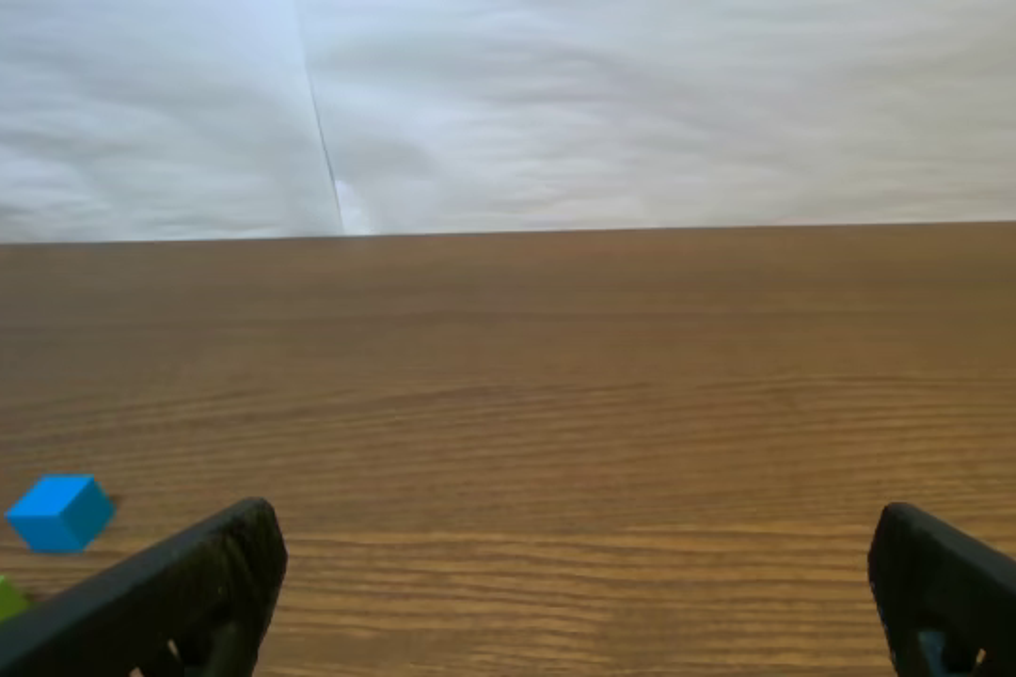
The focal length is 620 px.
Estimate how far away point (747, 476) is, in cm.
34.1
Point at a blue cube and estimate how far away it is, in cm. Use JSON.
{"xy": [59, 508], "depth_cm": 29.7}
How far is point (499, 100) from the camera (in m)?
0.56
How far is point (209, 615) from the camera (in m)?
0.08
